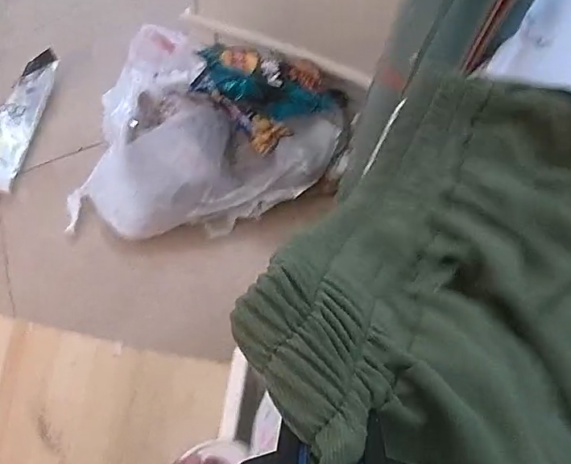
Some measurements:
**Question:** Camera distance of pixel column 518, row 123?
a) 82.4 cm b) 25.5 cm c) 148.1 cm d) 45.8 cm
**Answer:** b)

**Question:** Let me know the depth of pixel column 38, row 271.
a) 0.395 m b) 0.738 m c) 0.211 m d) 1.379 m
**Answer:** b)

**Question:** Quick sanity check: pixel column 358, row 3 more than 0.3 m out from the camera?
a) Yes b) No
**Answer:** a)

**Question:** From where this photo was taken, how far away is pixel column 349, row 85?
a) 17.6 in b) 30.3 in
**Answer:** b)

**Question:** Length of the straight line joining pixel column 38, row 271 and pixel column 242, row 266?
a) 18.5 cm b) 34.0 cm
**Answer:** b)

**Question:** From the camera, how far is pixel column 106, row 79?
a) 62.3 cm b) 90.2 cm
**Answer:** b)

